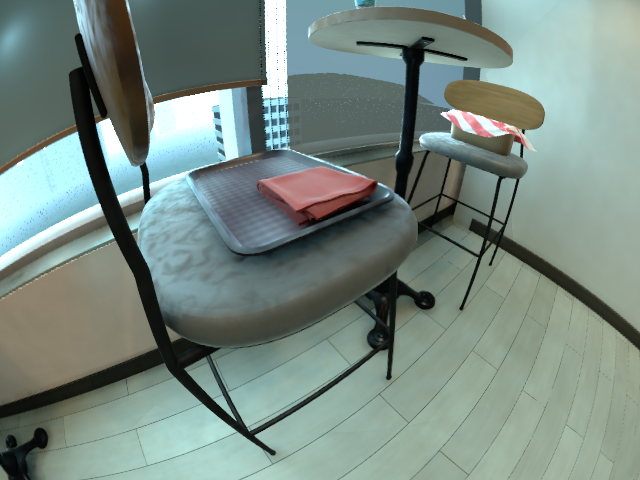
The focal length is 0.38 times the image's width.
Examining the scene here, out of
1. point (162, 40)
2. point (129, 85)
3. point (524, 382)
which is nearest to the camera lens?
point (129, 85)

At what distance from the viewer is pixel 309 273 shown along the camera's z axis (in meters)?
0.26

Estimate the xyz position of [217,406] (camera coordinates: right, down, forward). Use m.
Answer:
(-0.158, 0.257, 0.294)

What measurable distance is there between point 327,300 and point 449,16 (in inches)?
20.91

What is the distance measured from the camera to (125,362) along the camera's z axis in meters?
0.68

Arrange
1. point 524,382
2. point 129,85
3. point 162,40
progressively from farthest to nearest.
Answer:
1. point 524,382
2. point 162,40
3. point 129,85

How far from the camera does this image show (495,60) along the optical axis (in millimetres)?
413

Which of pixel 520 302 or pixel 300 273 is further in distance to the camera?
pixel 520 302

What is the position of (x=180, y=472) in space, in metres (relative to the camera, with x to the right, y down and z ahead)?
(-0.461, 0.768, 0.449)

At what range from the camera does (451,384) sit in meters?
0.74

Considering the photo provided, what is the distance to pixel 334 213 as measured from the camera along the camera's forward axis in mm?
356

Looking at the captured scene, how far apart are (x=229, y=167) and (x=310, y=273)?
0.41 metres

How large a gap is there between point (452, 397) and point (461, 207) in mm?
1388

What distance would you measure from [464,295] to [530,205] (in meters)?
0.79

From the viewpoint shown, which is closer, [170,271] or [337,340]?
[170,271]

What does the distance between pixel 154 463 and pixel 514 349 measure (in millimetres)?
1538

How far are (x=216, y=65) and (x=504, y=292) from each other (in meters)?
1.68

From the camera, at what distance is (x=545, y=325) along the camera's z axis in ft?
2.85

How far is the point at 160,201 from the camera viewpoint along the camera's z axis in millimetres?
421

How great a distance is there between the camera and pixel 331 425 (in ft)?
2.15

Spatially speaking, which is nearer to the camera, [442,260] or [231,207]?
[231,207]

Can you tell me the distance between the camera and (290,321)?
0.759 feet

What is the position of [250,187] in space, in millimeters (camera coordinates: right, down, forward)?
(-131, -99, 444)
